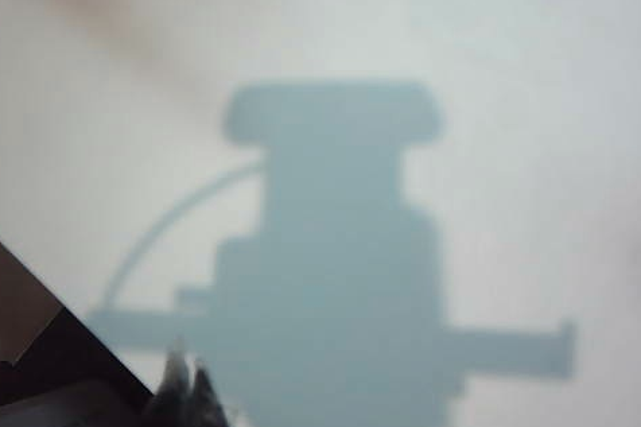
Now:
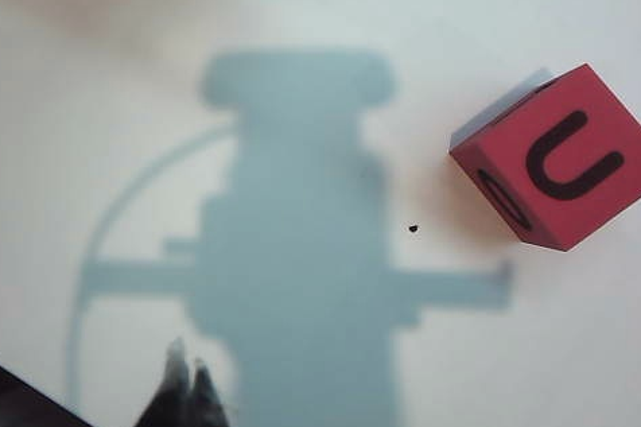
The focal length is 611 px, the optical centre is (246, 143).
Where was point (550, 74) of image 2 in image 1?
out of view
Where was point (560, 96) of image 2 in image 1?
out of view
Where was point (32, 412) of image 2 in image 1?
[93, 414]
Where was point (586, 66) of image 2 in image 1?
out of view
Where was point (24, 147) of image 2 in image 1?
[228, 154]
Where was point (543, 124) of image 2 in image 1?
out of view
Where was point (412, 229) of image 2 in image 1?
out of view
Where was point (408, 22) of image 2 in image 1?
out of view
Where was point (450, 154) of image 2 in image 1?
out of view
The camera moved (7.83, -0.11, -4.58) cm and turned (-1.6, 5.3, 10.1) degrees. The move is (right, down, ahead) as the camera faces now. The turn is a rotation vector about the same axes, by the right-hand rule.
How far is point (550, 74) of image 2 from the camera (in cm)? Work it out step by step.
Match in image 1: out of view, so can't triangulate
Depth ≈ 27.8 cm
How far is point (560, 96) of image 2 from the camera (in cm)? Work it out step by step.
Match in image 1: out of view, so can't triangulate
Depth ≈ 22.8 cm
